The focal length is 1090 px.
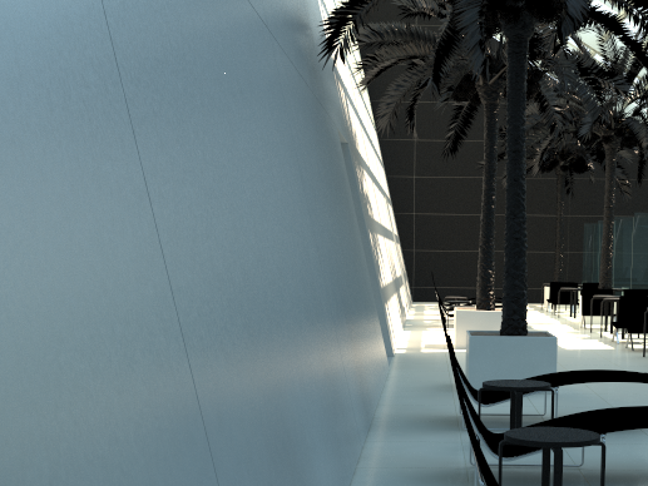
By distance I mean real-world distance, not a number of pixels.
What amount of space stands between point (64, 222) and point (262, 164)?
383 cm

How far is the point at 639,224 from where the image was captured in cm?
2592

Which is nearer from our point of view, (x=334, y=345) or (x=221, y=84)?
(x=221, y=84)

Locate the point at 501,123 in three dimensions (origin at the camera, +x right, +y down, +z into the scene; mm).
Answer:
(5991, -3973, 37218)

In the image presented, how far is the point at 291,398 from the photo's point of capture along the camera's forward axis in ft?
18.1

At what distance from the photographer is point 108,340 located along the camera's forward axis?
110 inches

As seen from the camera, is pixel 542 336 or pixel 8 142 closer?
pixel 8 142

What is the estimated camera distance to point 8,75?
2561mm

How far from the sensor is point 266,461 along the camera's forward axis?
14.6 ft

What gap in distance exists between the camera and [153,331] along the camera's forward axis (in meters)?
3.23

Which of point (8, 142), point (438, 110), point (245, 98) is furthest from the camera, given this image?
point (438, 110)

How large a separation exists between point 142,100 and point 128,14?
32cm

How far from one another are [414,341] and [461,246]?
17.8m

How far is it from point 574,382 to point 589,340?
446 inches

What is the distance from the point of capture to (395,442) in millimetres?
8862

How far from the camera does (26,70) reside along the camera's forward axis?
270 centimetres

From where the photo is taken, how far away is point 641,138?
2408 cm

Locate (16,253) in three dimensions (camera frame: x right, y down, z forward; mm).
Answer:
(-625, 28, 2329)

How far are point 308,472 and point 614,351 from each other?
43.6 ft

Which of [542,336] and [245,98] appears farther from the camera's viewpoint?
[542,336]

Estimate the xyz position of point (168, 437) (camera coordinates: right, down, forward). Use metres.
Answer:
(-0.44, 0.55, 3.10)

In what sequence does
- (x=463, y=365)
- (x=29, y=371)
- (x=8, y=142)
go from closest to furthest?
1. (x=29, y=371)
2. (x=8, y=142)
3. (x=463, y=365)

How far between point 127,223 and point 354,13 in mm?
9640
